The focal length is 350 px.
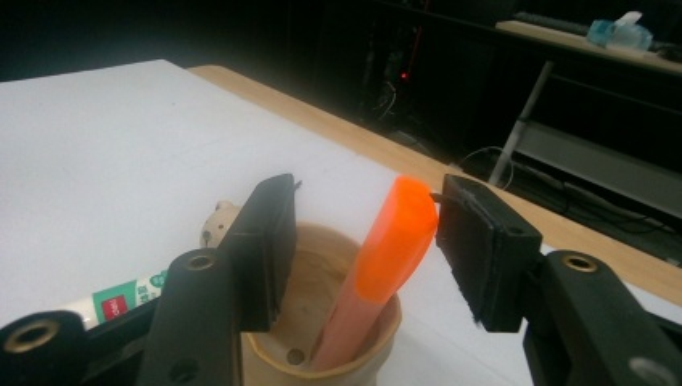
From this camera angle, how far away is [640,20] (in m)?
1.095

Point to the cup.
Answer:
(317, 375)

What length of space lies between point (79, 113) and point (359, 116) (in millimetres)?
1507

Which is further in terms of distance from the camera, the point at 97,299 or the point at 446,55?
the point at 446,55

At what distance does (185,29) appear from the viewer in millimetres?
1107

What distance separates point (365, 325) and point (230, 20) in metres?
1.333

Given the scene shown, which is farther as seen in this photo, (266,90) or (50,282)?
(266,90)

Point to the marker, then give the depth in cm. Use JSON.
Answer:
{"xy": [386, 258], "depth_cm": 9.3}

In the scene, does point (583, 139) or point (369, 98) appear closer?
point (583, 139)

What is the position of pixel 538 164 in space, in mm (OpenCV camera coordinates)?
(967, -137, 1700)

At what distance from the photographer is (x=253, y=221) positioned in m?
0.076

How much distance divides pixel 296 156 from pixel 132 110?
21.1cm

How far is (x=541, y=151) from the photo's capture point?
1.461 metres

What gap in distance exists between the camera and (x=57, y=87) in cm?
43.3

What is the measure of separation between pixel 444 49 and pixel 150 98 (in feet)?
4.832

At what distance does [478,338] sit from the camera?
0.220 metres

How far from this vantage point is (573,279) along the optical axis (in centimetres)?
6.1

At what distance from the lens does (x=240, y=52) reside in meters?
1.300

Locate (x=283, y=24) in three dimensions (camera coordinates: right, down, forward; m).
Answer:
(-0.220, -0.657, 1.364)
